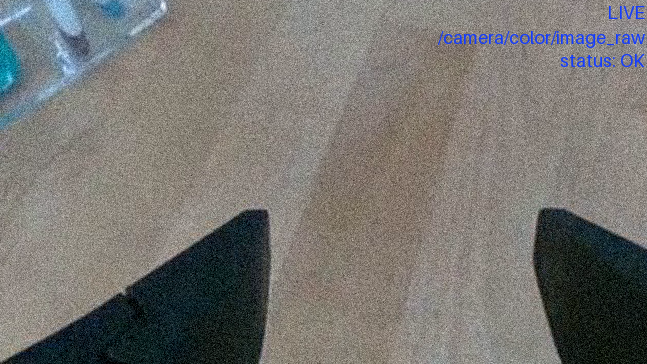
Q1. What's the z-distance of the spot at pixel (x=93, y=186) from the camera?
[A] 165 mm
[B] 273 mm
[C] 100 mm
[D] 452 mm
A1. B

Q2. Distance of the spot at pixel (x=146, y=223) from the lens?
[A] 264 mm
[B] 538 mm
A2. A

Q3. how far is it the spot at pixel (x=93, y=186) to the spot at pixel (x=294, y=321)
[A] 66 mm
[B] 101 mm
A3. B

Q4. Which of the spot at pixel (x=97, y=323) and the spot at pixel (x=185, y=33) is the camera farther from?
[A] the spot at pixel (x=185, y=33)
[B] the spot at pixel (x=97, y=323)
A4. A

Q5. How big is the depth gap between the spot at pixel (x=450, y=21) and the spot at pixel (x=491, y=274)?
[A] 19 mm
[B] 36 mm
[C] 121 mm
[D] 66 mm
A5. D

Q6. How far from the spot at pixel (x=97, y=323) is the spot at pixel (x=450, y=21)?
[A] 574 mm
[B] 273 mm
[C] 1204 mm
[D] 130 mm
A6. B

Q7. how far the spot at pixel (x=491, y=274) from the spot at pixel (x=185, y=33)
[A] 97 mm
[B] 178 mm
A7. B

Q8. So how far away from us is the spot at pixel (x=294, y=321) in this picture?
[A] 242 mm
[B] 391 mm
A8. A

